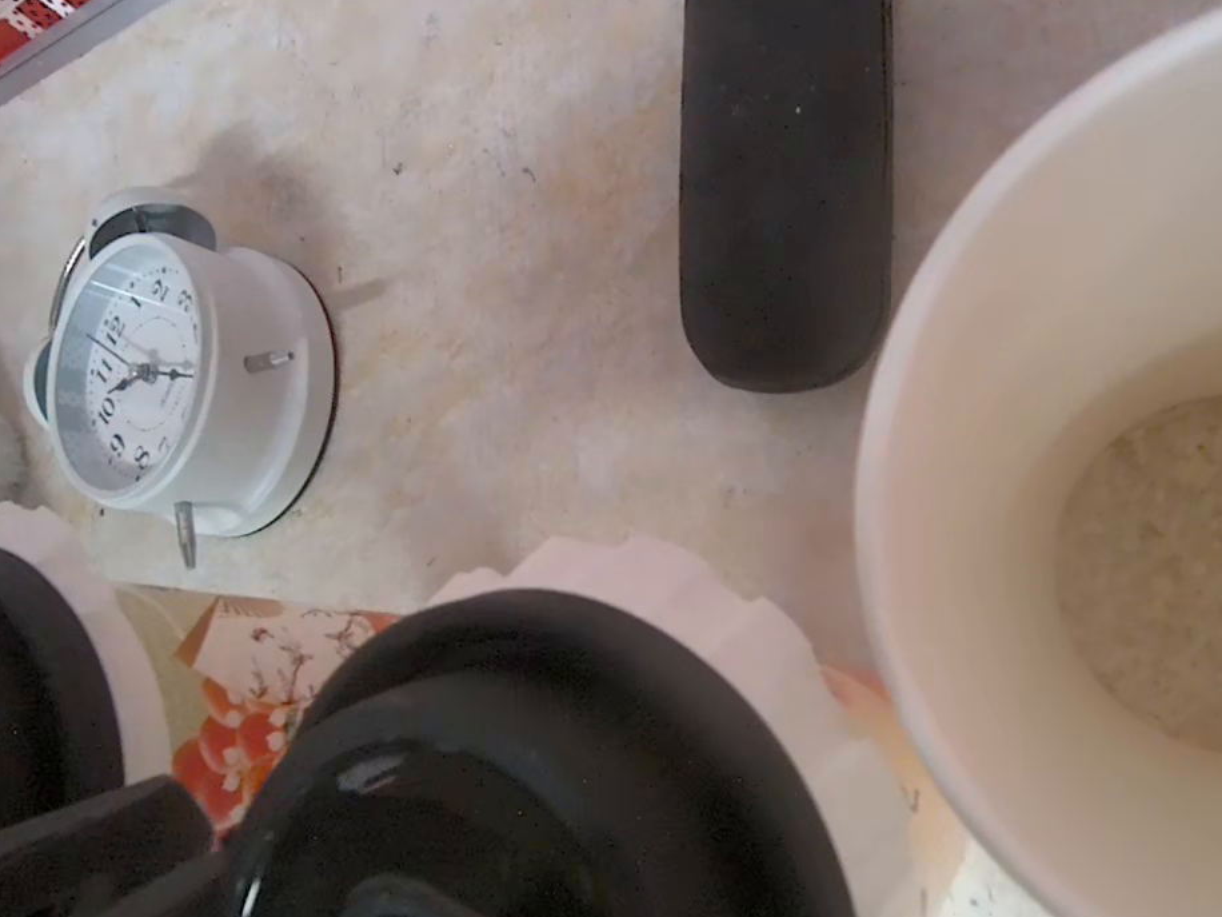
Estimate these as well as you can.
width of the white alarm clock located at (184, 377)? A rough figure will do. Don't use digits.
One hundred twenty-eight millimetres.

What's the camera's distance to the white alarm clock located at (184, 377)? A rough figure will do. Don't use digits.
Three hundred fifty-four millimetres.

